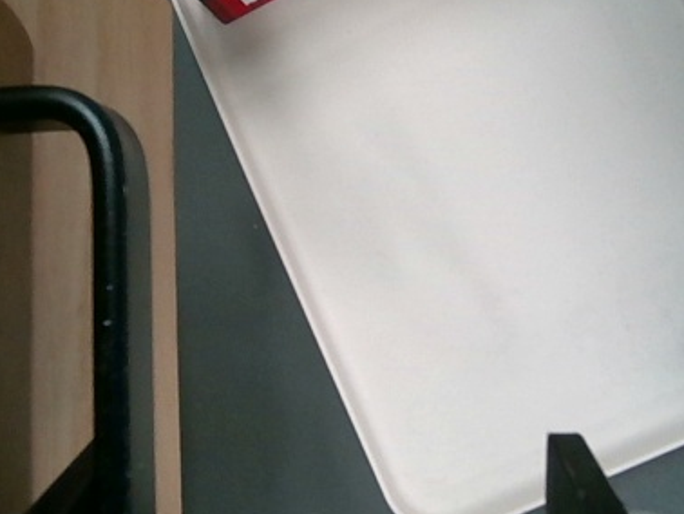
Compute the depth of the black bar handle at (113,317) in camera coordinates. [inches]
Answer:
5.1 in
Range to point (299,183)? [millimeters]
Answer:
402 mm
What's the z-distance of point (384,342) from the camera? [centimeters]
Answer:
39.2 cm
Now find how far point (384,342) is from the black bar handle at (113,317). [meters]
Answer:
0.272 m
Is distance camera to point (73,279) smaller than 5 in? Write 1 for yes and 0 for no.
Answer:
0
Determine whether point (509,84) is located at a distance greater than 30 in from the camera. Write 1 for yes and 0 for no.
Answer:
0
